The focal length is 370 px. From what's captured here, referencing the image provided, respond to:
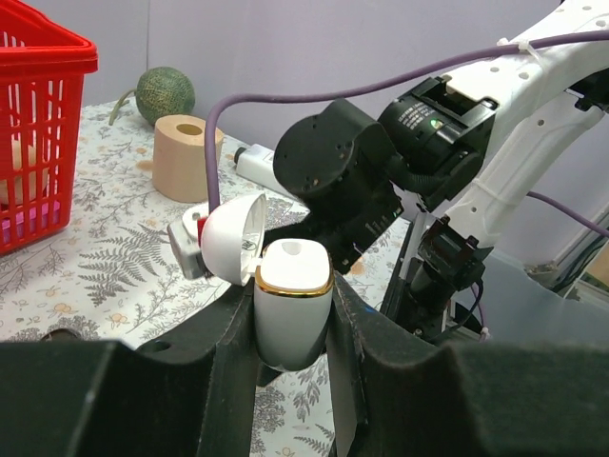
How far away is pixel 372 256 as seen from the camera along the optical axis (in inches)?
25.57

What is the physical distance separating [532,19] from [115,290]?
0.741 meters

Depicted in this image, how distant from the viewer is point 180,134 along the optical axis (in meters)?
0.571

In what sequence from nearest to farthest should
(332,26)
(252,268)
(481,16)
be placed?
(252,268)
(481,16)
(332,26)

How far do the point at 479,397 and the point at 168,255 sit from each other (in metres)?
0.519

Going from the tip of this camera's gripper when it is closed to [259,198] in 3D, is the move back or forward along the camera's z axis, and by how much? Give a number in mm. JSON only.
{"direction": "back", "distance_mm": 22}

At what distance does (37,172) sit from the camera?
403 mm

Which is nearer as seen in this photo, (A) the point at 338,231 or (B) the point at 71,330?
(A) the point at 338,231

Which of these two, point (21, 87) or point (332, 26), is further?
point (332, 26)

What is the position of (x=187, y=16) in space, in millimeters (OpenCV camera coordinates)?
(-242, -476, 818)

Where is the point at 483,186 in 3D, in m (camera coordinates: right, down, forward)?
(0.230, -0.056, 0.457)

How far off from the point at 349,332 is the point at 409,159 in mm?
217

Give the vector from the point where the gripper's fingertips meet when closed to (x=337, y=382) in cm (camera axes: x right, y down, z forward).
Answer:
(1.2, 2.0, -5.5)

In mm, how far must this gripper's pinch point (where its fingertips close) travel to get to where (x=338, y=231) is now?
135

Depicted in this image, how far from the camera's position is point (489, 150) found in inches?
11.75

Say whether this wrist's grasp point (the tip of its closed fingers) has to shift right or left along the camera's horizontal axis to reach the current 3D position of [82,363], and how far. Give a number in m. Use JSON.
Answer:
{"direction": "left", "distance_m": 0.018}

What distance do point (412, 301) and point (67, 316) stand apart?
1.499 feet

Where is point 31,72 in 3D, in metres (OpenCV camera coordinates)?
(-0.237, -0.142, 0.329)

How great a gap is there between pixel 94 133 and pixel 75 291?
40.0cm

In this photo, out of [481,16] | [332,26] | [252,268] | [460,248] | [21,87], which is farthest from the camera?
[332,26]

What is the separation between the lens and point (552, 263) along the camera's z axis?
749 millimetres

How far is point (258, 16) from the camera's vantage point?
75.9 cm

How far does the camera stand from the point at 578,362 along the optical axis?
0.110 feet

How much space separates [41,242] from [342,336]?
1.666 ft

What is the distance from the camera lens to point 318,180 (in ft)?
0.735

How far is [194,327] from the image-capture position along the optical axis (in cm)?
8.7

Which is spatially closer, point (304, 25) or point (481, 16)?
point (481, 16)
